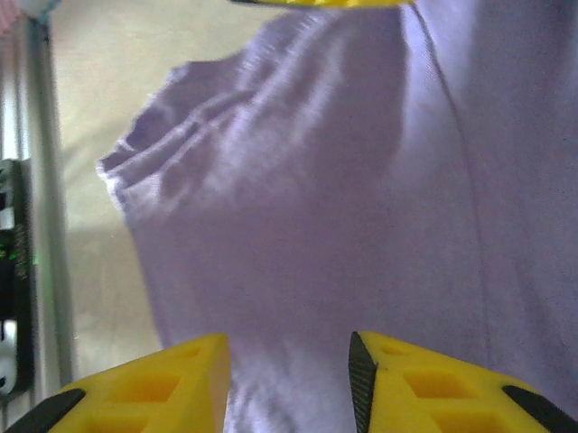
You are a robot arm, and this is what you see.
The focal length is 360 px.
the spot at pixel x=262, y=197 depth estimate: 18 centimeters
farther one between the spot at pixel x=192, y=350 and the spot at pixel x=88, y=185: The spot at pixel x=88, y=185
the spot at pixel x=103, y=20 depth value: 31 centimeters
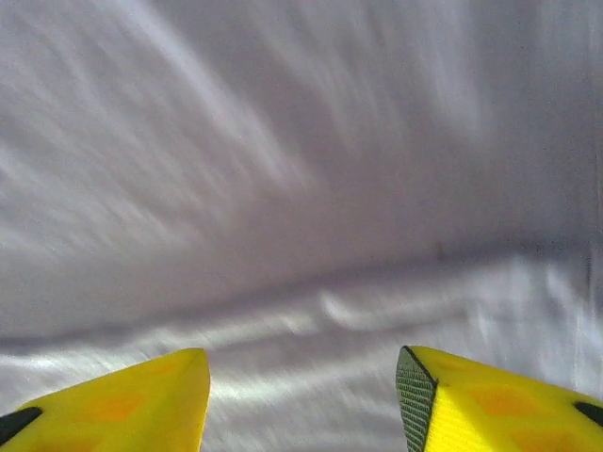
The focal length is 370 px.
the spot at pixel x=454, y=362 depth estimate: 8 centimeters
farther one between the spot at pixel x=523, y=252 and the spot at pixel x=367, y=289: The spot at pixel x=367, y=289
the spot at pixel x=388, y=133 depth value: 13 centimeters
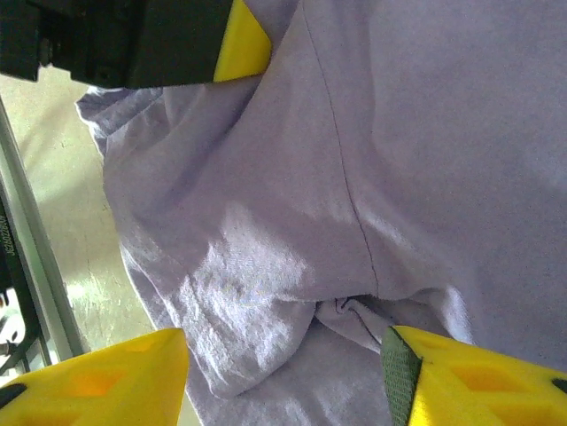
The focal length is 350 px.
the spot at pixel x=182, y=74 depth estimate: 14 centimeters
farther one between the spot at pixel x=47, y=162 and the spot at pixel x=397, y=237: The spot at pixel x=47, y=162
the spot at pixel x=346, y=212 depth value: 14 centimeters
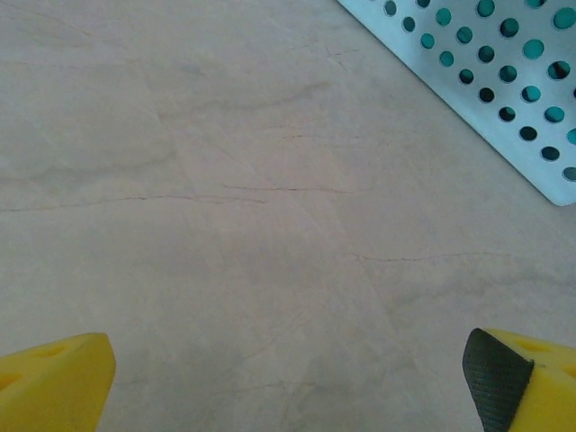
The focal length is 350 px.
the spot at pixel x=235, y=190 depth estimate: 16 centimeters
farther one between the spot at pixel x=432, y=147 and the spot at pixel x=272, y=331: The spot at pixel x=432, y=147
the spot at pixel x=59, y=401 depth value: 7 centimeters
